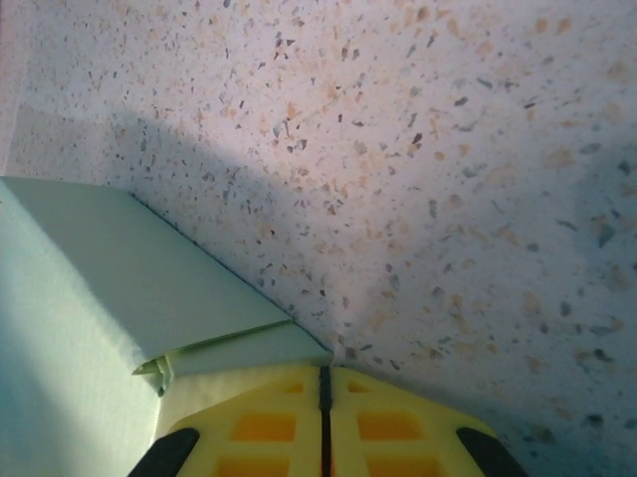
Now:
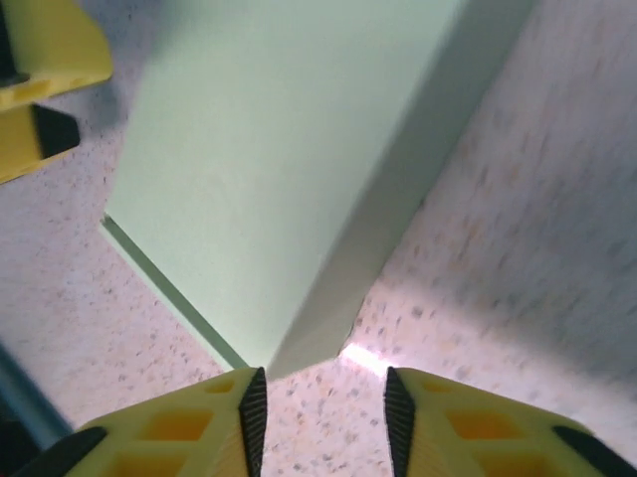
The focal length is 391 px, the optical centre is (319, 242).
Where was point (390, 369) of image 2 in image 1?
on the gripper
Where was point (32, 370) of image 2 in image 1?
out of view
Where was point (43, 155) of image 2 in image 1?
out of view
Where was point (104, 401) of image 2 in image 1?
out of view
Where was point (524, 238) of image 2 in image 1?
out of view
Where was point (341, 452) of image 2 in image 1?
out of view
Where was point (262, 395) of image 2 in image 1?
on the gripper
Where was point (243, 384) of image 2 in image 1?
on the gripper
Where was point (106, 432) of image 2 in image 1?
on the gripper
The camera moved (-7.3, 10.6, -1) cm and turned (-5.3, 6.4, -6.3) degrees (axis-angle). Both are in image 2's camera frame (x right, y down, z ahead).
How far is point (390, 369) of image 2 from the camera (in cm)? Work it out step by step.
In image 1: it moves with the camera, so can't triangulate
Estimated depth ≈ 8.9 cm
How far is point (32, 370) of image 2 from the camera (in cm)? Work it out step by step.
In image 1: out of view, so can't triangulate
Estimated depth ≈ 31.1 cm
